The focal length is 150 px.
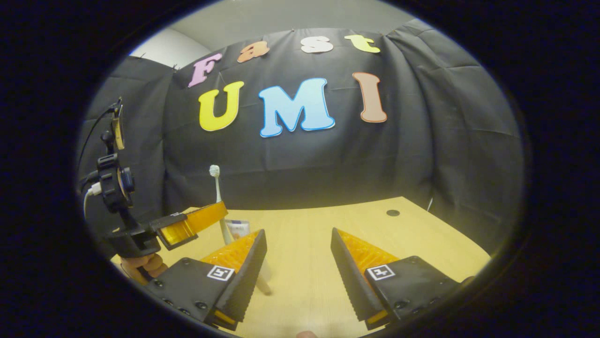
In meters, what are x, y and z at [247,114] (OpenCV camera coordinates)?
(-0.281, -0.344, 0.693)

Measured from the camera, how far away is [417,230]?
32.0cm

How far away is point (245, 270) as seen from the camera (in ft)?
0.241

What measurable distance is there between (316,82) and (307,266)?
2.726 feet

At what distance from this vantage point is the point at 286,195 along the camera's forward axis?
28.48 inches

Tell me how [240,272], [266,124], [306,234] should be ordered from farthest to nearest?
[266,124]
[306,234]
[240,272]

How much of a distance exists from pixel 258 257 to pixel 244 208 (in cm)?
72.1

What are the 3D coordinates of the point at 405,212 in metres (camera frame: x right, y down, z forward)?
(0.397, 0.170, 0.452)

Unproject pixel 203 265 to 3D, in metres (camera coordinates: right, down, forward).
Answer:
(-0.062, 0.067, 0.062)

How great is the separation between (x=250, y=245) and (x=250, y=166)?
2.155ft

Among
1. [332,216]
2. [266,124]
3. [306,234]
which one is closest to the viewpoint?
[306,234]

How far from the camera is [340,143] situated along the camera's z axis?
0.651m

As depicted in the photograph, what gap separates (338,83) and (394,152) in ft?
1.556

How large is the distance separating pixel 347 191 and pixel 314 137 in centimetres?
32.3

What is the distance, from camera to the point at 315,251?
1.087 feet

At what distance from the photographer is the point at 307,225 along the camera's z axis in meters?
0.491

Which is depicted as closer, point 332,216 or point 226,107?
point 332,216

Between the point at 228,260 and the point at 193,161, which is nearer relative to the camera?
the point at 228,260

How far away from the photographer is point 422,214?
0.398 metres

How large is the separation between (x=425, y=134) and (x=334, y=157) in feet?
1.762

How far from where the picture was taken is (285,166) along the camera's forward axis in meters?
0.703

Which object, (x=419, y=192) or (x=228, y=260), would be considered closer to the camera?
(x=228, y=260)

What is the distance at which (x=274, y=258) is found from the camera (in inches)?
12.15
